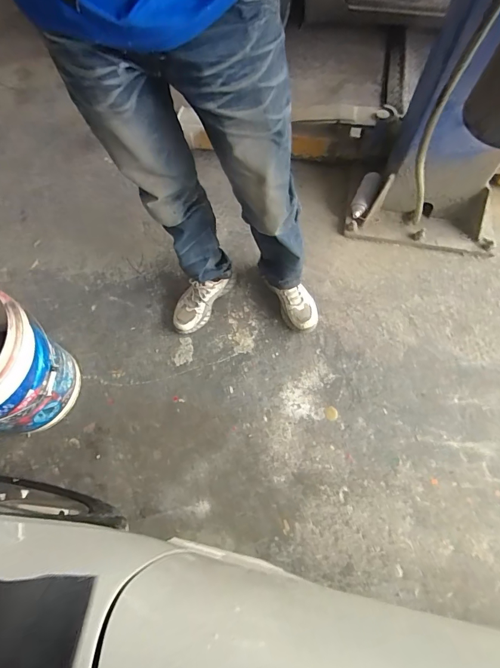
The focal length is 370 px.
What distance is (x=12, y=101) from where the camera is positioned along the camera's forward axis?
153.9 centimetres

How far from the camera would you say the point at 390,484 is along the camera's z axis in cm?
94.5

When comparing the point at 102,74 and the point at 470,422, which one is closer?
the point at 102,74

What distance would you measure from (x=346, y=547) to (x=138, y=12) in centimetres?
107.6

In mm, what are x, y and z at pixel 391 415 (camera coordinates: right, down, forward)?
(389, 224, 1009)

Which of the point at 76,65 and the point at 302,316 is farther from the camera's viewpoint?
the point at 302,316

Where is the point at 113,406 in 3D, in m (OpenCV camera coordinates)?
(-0.388, 0.205, 1.037)

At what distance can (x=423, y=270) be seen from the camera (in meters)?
1.190

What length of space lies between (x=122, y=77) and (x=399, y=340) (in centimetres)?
92.9

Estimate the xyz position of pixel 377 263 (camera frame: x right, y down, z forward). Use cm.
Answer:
(41.8, -23.2, 120.0)

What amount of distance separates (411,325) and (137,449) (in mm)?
870

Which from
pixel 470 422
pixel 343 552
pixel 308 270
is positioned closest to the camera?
pixel 343 552

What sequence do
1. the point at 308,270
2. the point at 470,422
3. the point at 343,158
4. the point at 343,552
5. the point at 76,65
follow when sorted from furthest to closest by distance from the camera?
the point at 343,158, the point at 308,270, the point at 470,422, the point at 343,552, the point at 76,65

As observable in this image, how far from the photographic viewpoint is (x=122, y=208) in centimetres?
131.7

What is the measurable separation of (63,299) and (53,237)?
26.7 centimetres

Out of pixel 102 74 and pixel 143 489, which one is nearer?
pixel 102 74

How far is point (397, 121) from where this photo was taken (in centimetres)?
122.8

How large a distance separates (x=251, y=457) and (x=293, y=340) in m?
0.358

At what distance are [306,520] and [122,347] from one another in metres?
0.700

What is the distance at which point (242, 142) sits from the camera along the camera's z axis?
23.82 inches

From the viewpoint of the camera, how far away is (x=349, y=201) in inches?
51.59

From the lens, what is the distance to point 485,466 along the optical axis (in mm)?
954

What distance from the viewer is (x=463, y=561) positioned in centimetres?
87.3
